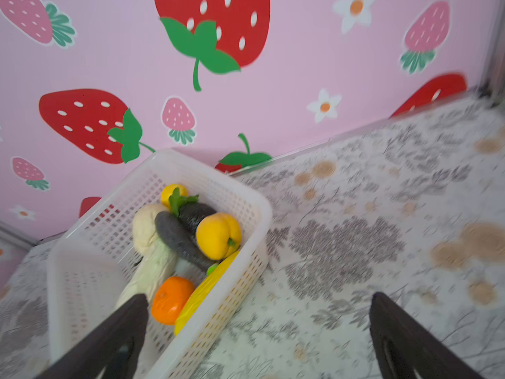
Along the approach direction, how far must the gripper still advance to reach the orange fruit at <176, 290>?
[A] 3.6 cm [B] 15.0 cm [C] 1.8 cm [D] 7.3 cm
[B] 15.0 cm

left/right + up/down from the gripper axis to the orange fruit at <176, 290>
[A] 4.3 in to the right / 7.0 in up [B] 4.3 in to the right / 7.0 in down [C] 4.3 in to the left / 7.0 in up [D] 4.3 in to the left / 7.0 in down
[D] 4.3 in to the left / 7.0 in down

